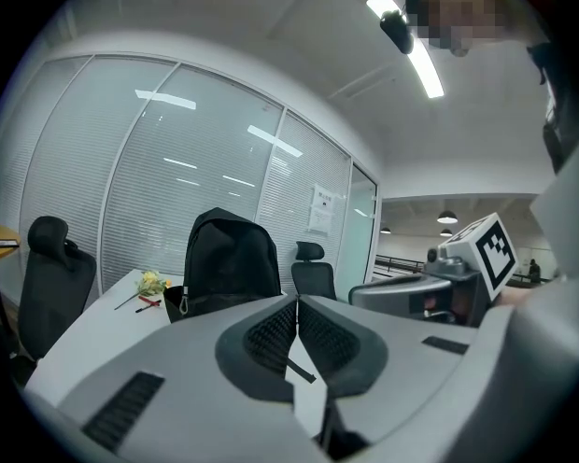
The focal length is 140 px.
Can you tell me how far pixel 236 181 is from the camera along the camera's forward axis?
96.2 centimetres

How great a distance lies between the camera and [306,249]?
120.5 centimetres

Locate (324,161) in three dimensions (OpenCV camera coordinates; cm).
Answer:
(38.8, -78.8, 144.1)

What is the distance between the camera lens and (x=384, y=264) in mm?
3986

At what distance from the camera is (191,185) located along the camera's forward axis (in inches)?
31.57

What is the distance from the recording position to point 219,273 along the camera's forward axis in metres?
0.338

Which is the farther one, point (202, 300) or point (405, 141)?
point (405, 141)

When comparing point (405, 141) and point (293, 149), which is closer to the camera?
point (293, 149)

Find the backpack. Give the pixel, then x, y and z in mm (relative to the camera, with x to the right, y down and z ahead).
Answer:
[230, 261], at (-156, 80, 354)

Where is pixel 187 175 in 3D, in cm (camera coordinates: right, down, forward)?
(-67.4, -36.0, 77.6)

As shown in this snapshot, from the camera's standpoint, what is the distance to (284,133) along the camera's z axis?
45.10 inches

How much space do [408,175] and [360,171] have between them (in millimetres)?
1008

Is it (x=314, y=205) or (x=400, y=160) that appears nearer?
(x=314, y=205)

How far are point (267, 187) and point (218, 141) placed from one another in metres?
0.508

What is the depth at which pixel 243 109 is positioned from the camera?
914mm

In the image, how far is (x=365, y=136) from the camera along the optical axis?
190.7 cm

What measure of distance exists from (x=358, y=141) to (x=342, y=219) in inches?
51.11

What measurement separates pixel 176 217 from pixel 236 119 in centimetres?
86.4
